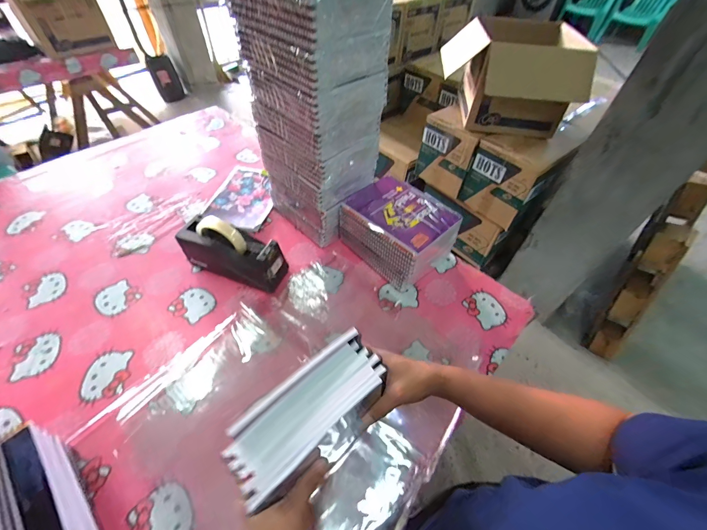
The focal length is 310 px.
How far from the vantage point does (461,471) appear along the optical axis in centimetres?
112.4

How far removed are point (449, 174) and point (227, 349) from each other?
3.974 feet

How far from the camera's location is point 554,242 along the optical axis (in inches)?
52.07

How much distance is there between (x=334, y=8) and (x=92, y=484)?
0.703m

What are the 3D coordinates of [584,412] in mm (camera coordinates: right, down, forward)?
(251, 160, 335)

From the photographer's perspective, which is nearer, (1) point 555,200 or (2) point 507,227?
(1) point 555,200

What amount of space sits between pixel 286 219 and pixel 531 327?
1306mm

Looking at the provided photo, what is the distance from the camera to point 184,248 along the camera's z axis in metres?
0.622

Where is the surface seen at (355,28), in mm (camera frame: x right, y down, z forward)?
(2, -322, 422)

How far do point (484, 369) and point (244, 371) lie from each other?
415 mm

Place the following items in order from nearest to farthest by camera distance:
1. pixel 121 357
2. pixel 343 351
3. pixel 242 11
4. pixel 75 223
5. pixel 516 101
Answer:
pixel 343 351
pixel 242 11
pixel 121 357
pixel 75 223
pixel 516 101

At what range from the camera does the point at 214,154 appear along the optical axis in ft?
3.047

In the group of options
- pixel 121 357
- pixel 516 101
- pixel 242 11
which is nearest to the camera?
pixel 242 11

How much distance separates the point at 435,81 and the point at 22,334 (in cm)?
193.0

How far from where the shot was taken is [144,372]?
0.521m

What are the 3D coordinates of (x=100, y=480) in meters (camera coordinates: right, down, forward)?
(-0.350, 0.299, 0.427)

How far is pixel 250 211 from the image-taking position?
77.2 centimetres

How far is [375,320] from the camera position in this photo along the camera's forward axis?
612 millimetres

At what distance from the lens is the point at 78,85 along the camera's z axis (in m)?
1.505

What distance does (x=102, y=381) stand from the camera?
1.672 ft

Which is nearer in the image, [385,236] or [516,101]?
[385,236]

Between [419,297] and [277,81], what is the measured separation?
1.504 feet

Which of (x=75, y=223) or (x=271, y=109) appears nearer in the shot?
(x=271, y=109)
